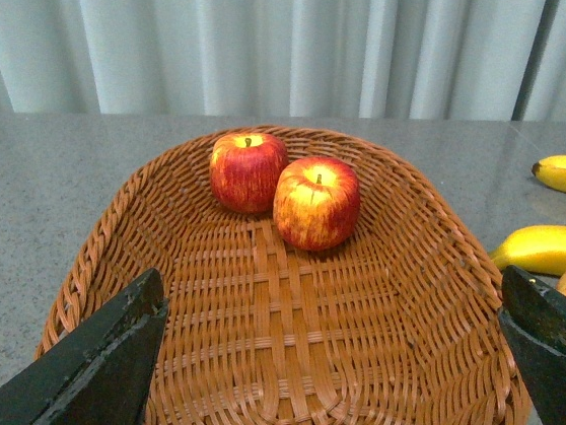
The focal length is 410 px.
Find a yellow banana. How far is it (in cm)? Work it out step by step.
Location: (547, 250)
Edge pixels: (551, 225), (551, 274)
Size in the image = 274 - 225 = 49 px
True size ≈ 3.9 cm
Depth = focal length · true size / size in the image = 410 · 3.9 / 49 = 32.6 cm
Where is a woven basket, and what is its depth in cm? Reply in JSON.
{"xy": [373, 329], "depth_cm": 26.2}
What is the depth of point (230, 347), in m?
0.250
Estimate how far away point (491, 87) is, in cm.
62.2
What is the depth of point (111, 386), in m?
0.074
